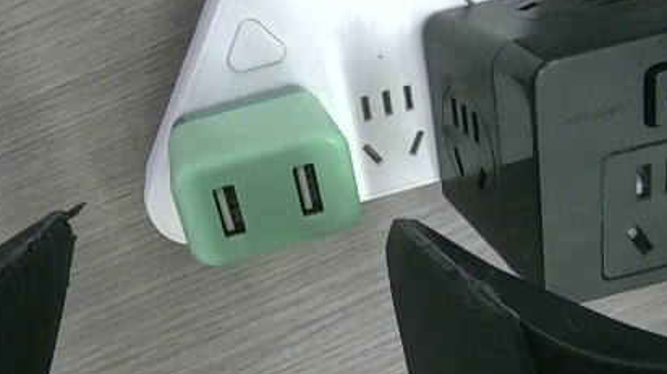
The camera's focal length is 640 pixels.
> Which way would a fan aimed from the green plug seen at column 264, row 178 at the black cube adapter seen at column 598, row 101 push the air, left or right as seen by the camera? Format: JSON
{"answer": "right"}
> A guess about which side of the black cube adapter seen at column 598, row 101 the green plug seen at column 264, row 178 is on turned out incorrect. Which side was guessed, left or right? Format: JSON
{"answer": "right"}
